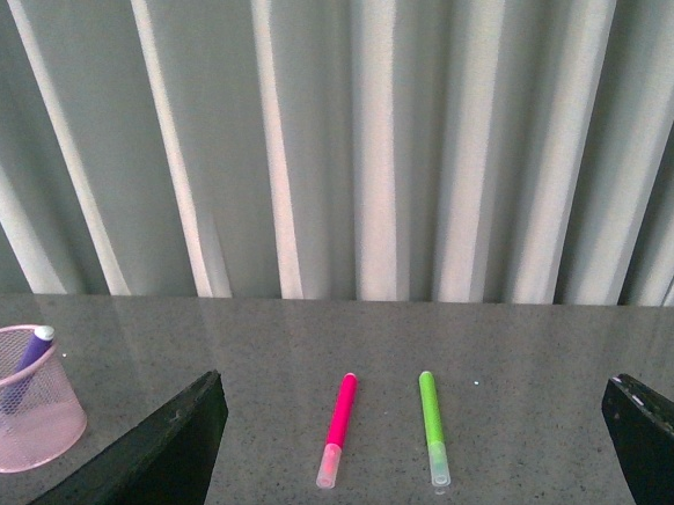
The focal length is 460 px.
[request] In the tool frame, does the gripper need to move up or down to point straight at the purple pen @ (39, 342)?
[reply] For pointing at the purple pen @ (39, 342), the required vertical shift in the gripper's own frame is down.
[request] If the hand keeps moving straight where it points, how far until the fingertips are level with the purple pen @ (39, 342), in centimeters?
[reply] The fingertips would come level with the purple pen @ (39, 342) after a forward move of 23.9 cm.
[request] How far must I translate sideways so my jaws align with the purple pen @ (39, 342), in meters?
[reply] Laterally, the purple pen @ (39, 342) lies away from the gripper tips by 0.292 m left.
